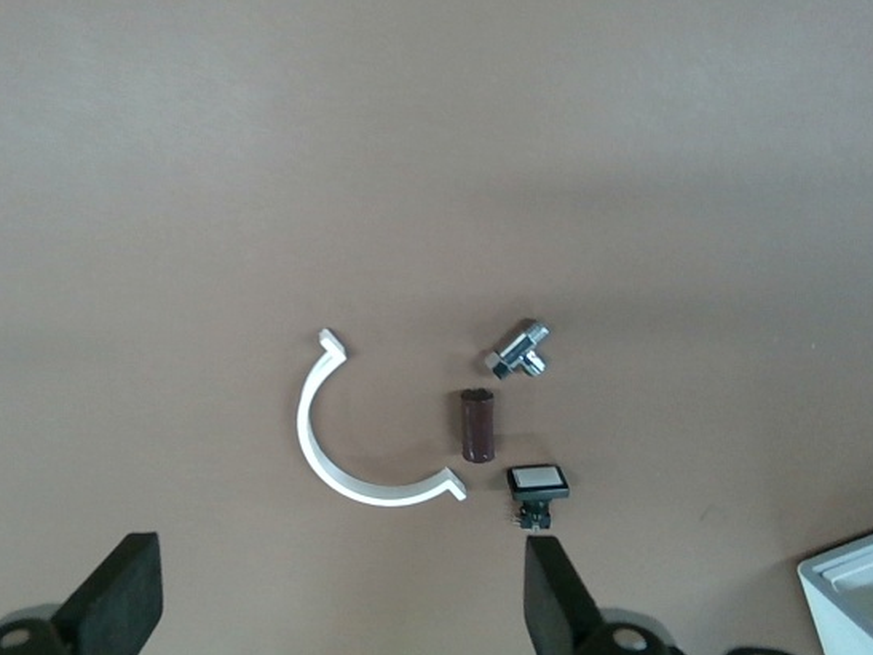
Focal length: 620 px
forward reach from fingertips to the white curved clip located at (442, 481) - 40 cm
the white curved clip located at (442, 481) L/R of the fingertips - right
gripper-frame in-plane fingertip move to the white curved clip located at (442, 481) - right: 7 cm and down: 11 cm
